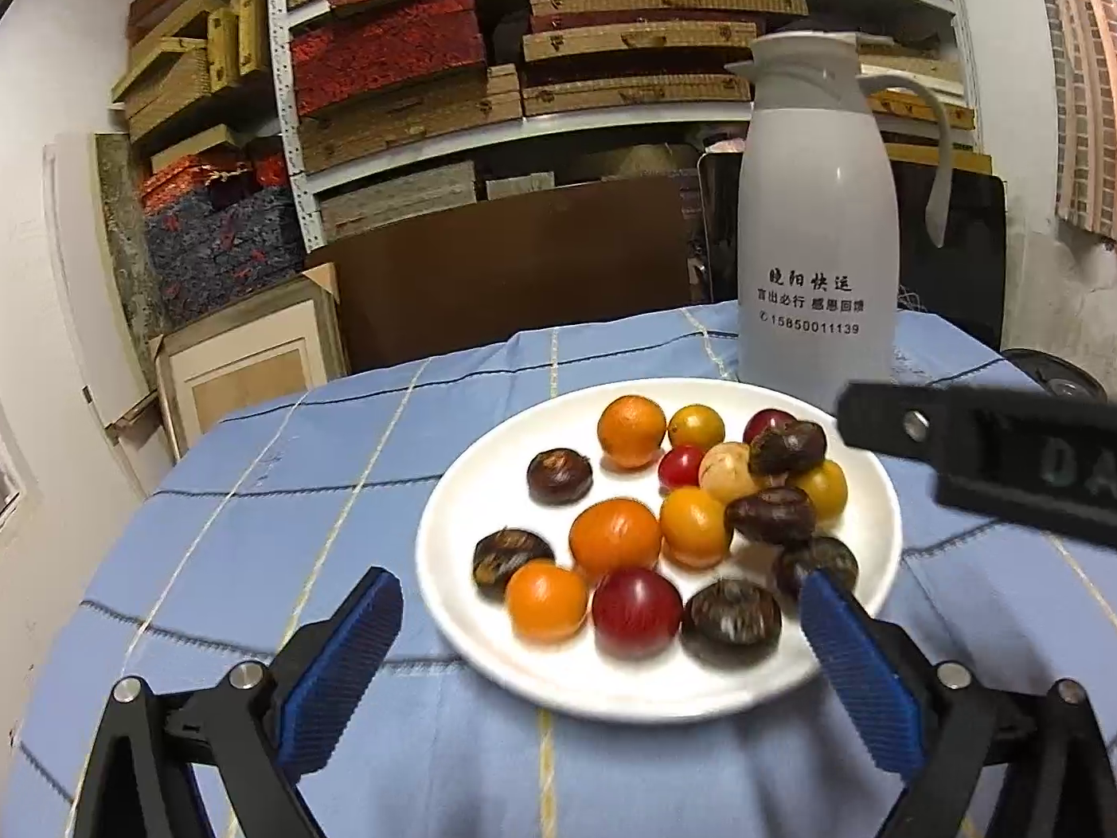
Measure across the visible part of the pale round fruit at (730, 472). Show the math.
Physical size ≈ 2.7 cm
Edge pixels: (699, 480), (748, 468)
Apparent size = √((748 - 699)² + (480 - 468)²) = 50 px
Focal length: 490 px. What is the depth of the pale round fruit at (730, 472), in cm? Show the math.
Distance = focal length × physical size / apparent size = 490 × 2.7 / 50 = 26.5 cm
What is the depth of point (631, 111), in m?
0.930
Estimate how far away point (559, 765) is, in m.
0.166
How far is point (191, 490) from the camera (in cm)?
37.5
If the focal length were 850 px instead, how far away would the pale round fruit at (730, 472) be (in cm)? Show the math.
Distance = focal length × physical size / apparent size = 850 × 2.7 / 50 = 45.9 cm
